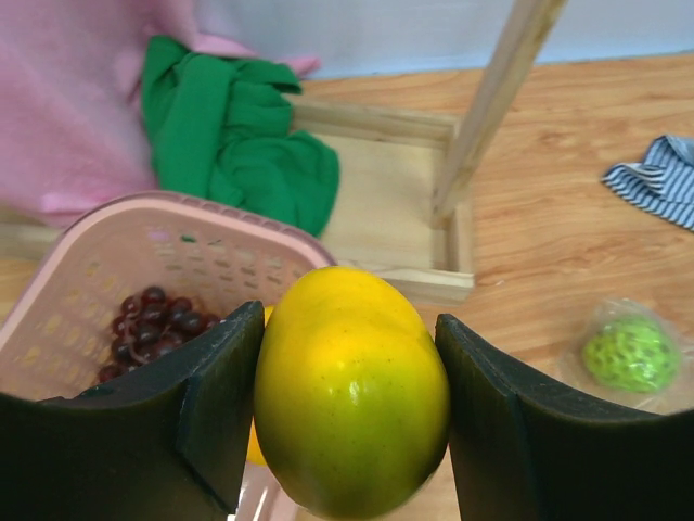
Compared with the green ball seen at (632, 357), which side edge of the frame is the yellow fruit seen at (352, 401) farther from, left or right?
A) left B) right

B

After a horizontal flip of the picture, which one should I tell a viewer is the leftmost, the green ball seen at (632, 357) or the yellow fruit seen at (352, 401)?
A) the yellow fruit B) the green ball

B

